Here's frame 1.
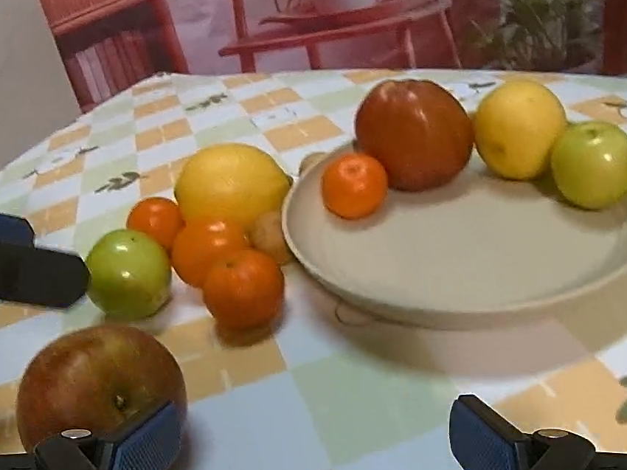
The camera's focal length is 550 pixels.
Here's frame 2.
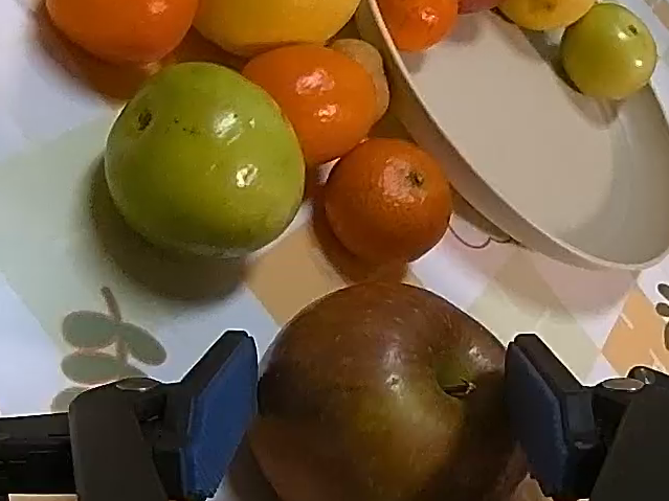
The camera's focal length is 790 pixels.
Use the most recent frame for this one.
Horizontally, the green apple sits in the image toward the left.
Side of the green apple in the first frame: right.
